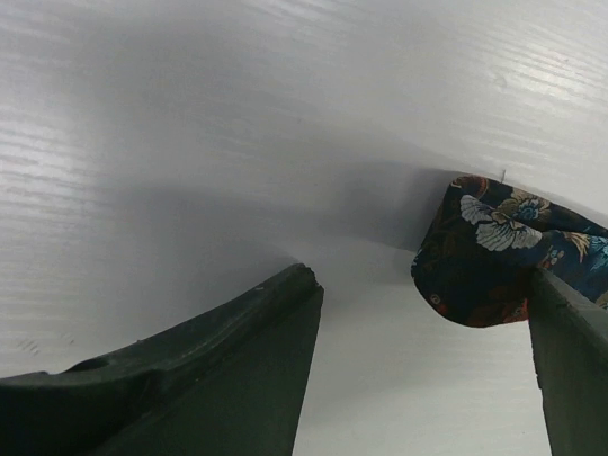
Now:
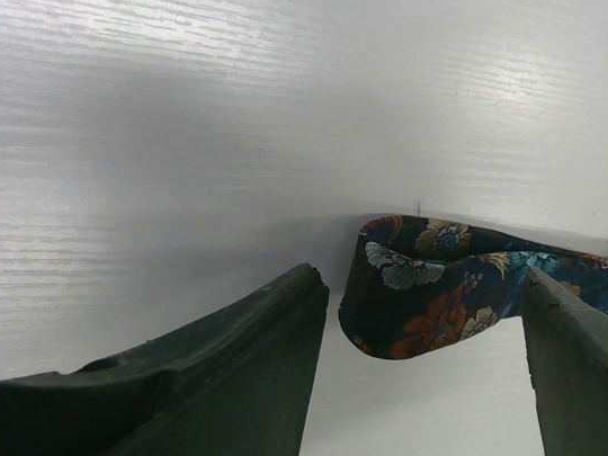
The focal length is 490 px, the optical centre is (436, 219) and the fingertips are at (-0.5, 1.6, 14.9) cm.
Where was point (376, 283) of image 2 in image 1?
[467, 241]
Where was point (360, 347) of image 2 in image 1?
[437, 307]
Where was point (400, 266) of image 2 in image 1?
[499, 225]
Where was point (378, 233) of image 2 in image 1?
[468, 190]
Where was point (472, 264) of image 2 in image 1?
[557, 238]
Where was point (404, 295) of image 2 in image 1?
[495, 258]
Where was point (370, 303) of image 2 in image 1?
[455, 262]
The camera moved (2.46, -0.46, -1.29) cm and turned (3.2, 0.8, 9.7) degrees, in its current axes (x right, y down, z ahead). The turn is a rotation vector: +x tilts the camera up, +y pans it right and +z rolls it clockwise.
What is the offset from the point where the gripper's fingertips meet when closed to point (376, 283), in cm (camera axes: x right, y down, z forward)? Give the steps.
Match in image 1: (467, 241)
Lens distortion: small
Without the rotation = (467, 241) rotated by (-3.2, -0.8, -9.7) degrees = (466, 263)
Parallax in x = 466 - 376 = 90 px
Pixels from centre = 466 - 436 = 30 px
Depth = (focal length · move right - pixels from centre · move ahead) / parallax = (490 · 2.46 - 30 · (-1.29)) / 90 = (1205.4 - (-38.7)) / 90 = 1244.1 / 90 = 13.8 cm
Right of the camera = (x - centre x) · depth / focal length = (376 - 436) · 13.8 / 490 = -1.7 cm
Down from the camera = (y - centre y) · depth / focal length = (283 - 219) · 13.8 / 490 = 1.8 cm
Offset = (right, down, depth) - fingertips = (-1.7, 1.8, 13.8) - (-0.5, 1.6, 14.9) = (-1.2, 0.2, -1.1) cm
Would closing now pinch that exact spot? yes
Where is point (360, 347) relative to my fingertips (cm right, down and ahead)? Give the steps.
Match in image 1: (437, 307)
Lens distortion: small
Without the rotation = (437, 307) rotated by (-3.2, -0.8, -9.7) degrees = (447, 335)
Parallax in x = 447 - 360 = 87 px
Pixels from centre = 447 - 436 = 11 px
Depth = (focal length · move right - pixels from centre · move ahead) / parallax = (490 · 2.46 - 11 · (-1.29)) / 87 = (1205.4 - (-14.19)) / 87 = 1219.59 / 87 = 14.0 cm
Right of the camera = (x - centre x) · depth / focal length = (360 - 436) · 14.0 / 490 = -2.2 cm
Down from the camera = (y - centre y) · depth / focal length = (347 - 219) · 14.0 / 490 = 3.7 cm
Offset = (right, down, depth) - fingertips = (-2.2, 3.7, 14.0) - (-0.5, 1.6, 14.9) = (-1.7, 2.1, -0.9) cm
Would closing now pinch that exact spot? yes
